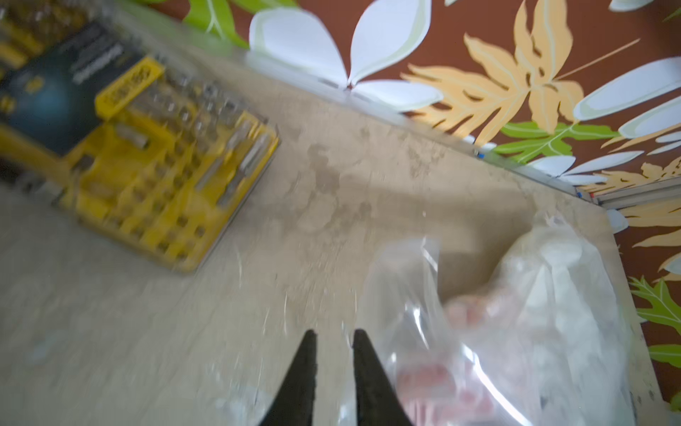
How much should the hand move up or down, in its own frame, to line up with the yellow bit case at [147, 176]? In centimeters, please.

up 4.3

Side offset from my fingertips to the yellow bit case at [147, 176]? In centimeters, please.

left 10.7

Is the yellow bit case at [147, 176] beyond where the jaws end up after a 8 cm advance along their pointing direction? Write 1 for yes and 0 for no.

0

